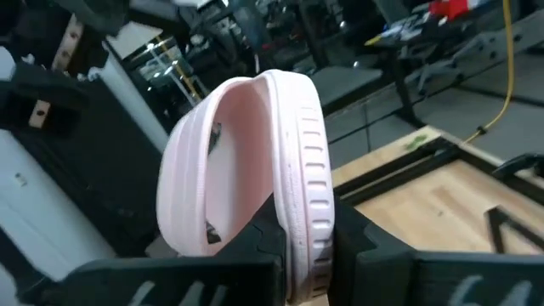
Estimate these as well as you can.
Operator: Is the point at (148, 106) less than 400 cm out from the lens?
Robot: Yes.
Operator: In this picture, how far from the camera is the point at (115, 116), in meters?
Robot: The camera is 3.091 m from the point at (115, 116).
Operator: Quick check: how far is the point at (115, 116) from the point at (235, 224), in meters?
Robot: Roughly 3.489 m.
